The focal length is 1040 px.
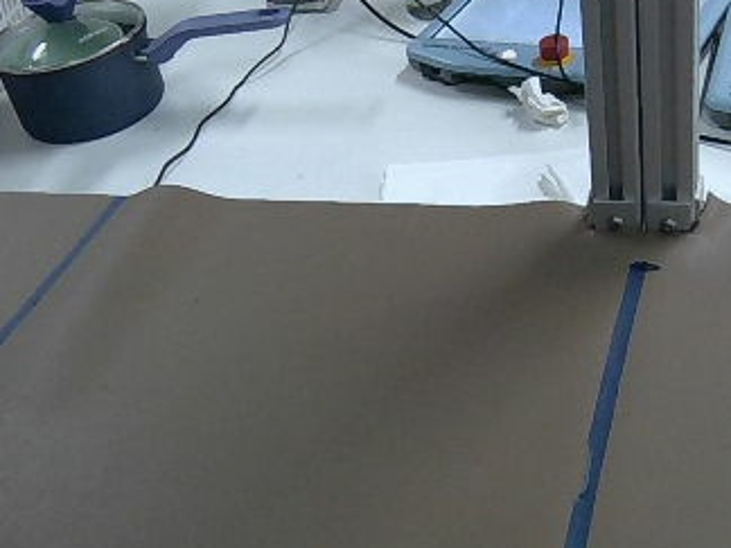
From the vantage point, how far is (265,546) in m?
0.514

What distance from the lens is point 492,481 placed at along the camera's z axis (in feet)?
1.696

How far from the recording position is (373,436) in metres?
0.560

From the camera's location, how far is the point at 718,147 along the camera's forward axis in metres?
0.888

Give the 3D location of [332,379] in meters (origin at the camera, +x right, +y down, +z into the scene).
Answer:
(-0.019, 0.061, 0.604)

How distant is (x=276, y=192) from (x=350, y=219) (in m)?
0.258

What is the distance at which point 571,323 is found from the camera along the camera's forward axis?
1.965 ft

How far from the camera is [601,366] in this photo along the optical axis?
0.567 metres

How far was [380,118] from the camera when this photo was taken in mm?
1054

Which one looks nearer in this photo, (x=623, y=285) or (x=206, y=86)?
(x=623, y=285)

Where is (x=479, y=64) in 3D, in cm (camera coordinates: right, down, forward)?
(11.3, -20.8, 104.0)

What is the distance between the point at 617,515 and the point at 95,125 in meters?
0.798

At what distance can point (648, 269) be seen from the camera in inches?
24.53

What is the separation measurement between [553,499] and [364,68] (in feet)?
2.406

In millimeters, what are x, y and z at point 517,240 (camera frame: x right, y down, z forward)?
(99, -22, 675)

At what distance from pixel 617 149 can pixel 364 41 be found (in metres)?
0.631

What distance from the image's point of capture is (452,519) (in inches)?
19.83

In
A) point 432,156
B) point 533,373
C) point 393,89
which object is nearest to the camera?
point 533,373

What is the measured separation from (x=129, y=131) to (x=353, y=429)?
0.655 meters

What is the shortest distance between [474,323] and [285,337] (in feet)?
0.385

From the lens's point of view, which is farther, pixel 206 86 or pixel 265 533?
pixel 206 86

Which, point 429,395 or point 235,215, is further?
point 235,215

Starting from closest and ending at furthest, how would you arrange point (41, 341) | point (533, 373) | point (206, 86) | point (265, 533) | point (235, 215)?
point (265, 533) → point (533, 373) → point (41, 341) → point (235, 215) → point (206, 86)
